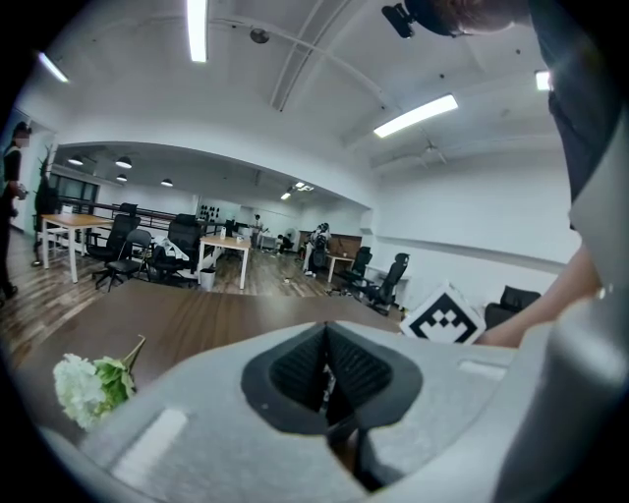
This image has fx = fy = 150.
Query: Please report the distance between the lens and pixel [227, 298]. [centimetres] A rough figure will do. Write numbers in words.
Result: Fifty-nine centimetres.
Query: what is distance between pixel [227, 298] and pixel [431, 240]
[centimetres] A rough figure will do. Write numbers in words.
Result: Three hundred twenty-two centimetres.
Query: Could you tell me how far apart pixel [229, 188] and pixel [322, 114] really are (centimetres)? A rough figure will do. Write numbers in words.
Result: Three hundred ninety-two centimetres.
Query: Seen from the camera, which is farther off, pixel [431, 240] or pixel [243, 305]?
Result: Pixel [431, 240].
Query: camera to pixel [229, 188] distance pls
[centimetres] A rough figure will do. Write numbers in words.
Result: Four hundred fifty-one centimetres.
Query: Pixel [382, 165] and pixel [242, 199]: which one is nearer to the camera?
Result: Pixel [382, 165].
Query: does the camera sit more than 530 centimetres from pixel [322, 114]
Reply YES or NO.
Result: NO.
